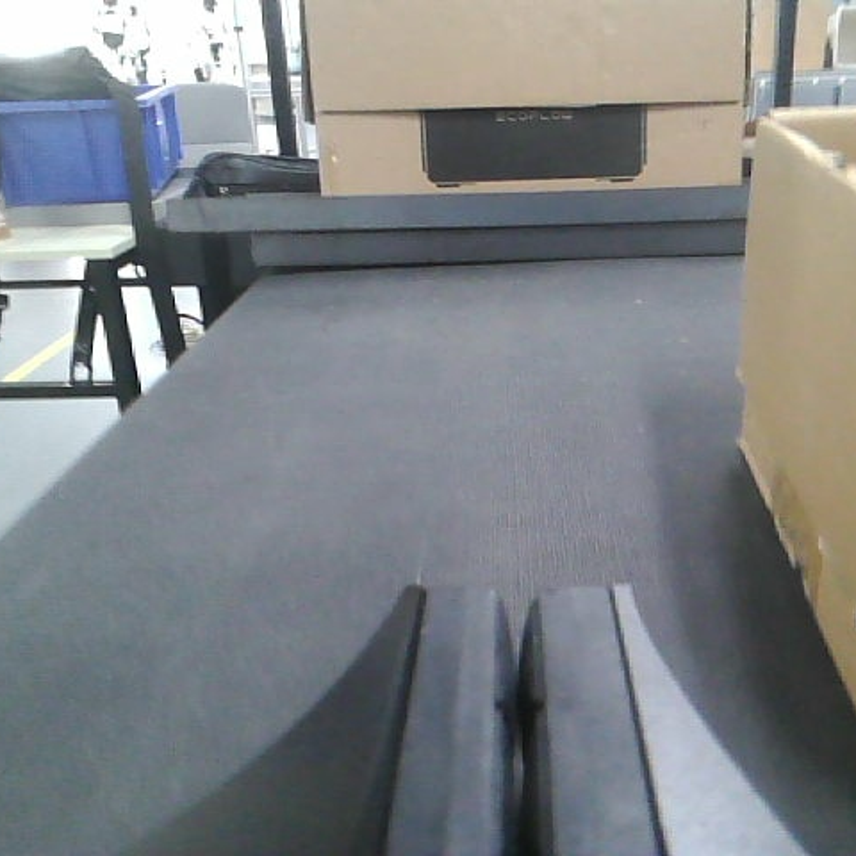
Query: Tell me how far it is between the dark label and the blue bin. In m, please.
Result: 0.87 metres
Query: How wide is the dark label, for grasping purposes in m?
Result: 0.08 metres
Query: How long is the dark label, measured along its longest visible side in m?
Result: 0.24 metres
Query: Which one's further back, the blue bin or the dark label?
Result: the blue bin
